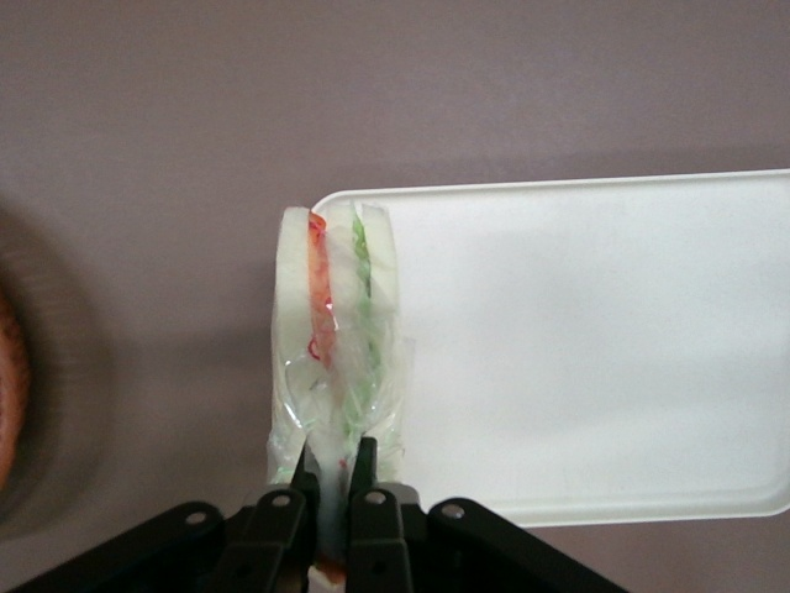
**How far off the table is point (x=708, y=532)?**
Approximately 0 centimetres

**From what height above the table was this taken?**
Approximately 35 centimetres

